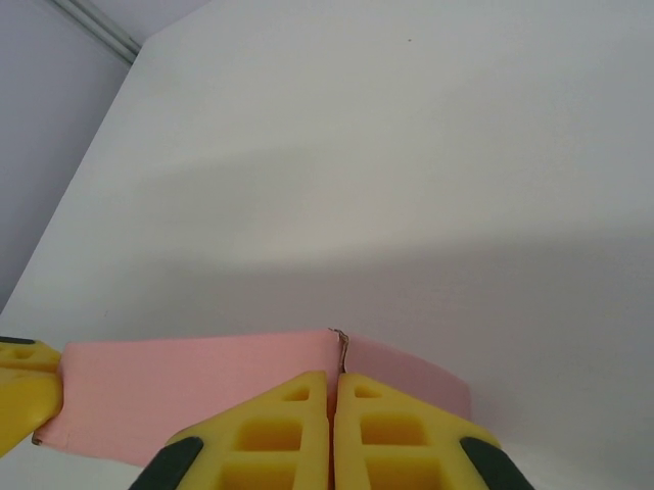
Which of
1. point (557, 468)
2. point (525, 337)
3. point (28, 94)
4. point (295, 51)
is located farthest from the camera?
point (28, 94)

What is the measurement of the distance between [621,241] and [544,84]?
0.10m

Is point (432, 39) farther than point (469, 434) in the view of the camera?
Yes

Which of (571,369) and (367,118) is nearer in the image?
(571,369)

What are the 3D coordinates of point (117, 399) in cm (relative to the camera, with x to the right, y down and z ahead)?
(-7.9, 5.8, 14.7)

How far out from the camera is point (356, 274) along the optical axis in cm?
22.1

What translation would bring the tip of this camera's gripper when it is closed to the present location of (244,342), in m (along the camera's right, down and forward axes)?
(-0.026, -0.007, 0.022)

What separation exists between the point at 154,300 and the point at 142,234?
0.288ft

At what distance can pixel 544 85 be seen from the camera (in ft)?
0.67

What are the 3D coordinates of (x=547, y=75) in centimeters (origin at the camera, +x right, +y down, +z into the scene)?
(11.3, -8.8, 20.5)

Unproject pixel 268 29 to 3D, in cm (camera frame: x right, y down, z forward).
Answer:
(-6.3, -22.2, 40.9)

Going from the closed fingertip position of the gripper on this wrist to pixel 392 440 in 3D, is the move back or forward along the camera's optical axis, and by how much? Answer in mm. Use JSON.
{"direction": "back", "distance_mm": 21}

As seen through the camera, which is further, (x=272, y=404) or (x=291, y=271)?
(x=291, y=271)

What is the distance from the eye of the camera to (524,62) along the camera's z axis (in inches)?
8.48

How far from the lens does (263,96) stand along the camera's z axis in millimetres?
358

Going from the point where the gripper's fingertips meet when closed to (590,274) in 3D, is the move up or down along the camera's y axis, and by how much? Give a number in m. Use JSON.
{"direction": "up", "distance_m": 0.024}

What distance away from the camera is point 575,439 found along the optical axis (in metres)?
0.14

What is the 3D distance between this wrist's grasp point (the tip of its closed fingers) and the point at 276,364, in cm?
2.1

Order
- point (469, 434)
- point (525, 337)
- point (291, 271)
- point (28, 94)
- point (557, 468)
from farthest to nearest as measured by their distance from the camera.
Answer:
point (28, 94) → point (291, 271) → point (525, 337) → point (557, 468) → point (469, 434)

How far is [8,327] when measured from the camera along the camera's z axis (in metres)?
0.47

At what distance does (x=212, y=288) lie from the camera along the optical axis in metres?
0.29

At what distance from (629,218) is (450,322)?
83mm

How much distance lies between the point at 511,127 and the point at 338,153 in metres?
0.11

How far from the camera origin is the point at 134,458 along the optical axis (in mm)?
134

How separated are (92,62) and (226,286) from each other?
1.816ft

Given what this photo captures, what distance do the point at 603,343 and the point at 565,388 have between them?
0.02 m

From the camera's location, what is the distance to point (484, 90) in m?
0.22
